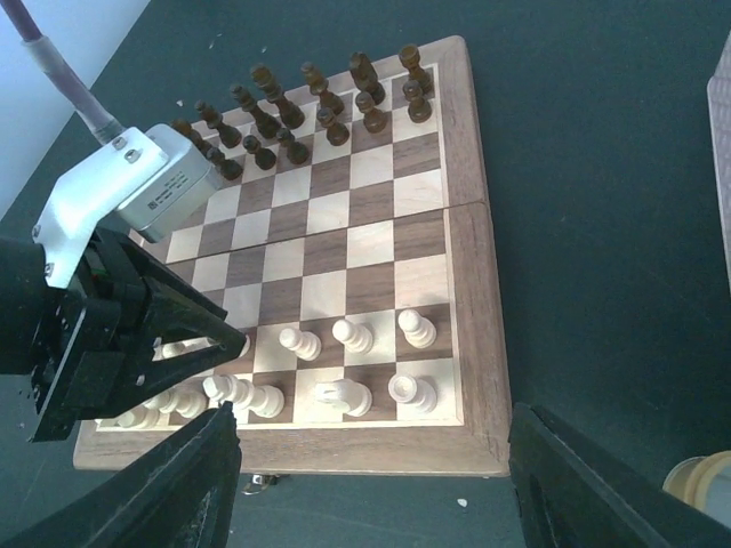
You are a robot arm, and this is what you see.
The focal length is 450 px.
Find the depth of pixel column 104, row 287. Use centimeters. Approximately 18.1 cm.
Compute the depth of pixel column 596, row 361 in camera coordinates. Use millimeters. Close to 223 mm.
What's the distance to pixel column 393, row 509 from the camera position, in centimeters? Roughly 23.3 cm.
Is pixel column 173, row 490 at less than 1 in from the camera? no
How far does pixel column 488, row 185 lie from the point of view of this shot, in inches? Maybe 11.2 in.
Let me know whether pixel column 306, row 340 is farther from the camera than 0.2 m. yes
